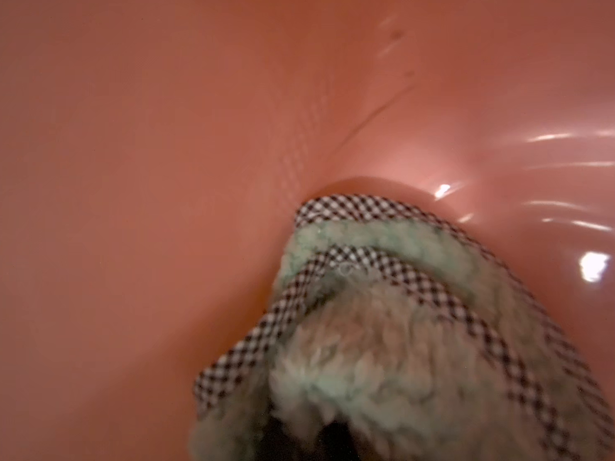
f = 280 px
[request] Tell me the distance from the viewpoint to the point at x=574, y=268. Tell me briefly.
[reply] Approximately 3.0 inches.
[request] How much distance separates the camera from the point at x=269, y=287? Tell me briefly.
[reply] Depth: 3.6 inches.
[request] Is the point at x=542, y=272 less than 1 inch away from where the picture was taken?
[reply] no
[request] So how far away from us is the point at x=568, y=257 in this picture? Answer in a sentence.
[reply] It's roughly 3.0 inches from the lens.
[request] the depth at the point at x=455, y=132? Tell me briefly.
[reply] Somewhere near 2.8 inches.
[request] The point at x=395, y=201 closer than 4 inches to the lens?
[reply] yes
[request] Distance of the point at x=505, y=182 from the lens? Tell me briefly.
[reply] About 2.9 inches from the camera.
